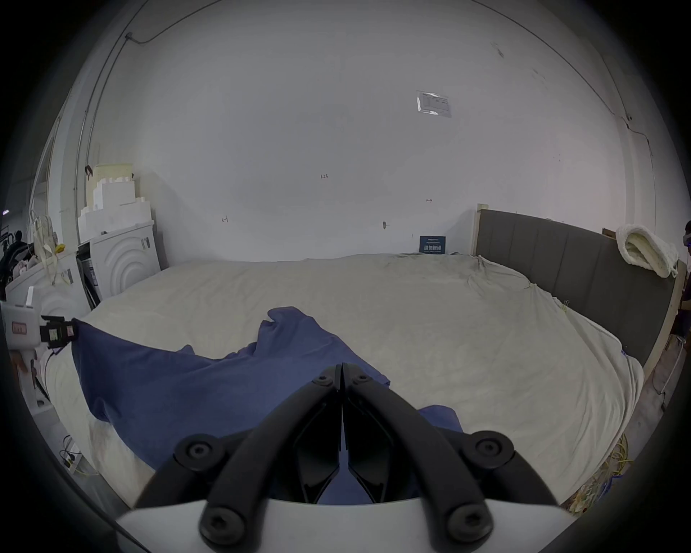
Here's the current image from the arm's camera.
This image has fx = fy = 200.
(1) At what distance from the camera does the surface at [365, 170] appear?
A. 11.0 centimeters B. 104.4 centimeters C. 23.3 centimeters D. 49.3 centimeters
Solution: B
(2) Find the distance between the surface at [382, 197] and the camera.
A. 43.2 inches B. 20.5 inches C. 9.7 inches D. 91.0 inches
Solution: A
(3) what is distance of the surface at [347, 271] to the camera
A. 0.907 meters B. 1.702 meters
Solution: A
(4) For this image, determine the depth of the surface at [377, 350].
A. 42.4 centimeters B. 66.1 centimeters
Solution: A
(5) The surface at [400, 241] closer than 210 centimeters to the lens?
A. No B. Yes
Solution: B
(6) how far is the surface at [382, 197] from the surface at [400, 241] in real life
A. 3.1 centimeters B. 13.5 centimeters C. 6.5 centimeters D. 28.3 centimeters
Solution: D
